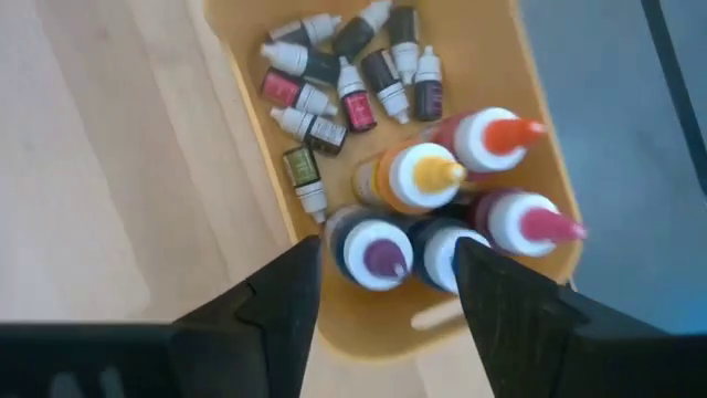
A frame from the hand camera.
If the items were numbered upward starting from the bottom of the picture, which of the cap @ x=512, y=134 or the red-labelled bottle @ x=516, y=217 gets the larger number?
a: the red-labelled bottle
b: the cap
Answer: b
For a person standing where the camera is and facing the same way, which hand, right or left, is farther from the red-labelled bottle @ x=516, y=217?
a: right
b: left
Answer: b
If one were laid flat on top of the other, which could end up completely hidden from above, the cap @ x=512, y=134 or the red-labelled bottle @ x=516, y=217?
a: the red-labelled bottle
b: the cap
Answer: b
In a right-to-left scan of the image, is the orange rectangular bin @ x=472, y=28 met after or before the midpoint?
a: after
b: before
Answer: b
